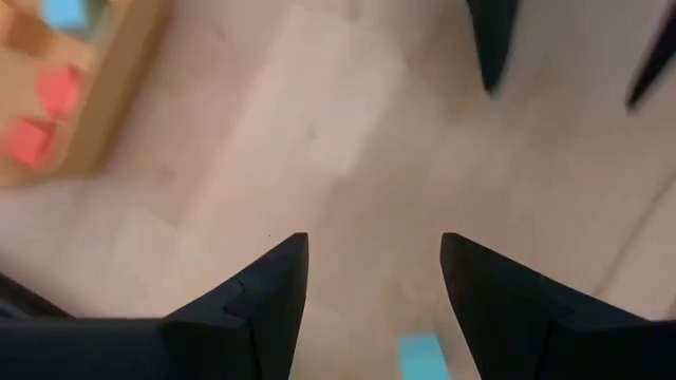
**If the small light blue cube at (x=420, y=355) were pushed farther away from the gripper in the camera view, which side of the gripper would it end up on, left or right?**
Right

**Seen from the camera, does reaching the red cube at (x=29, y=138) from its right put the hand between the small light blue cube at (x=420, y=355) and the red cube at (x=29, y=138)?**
Yes

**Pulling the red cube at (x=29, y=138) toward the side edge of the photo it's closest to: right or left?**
Left

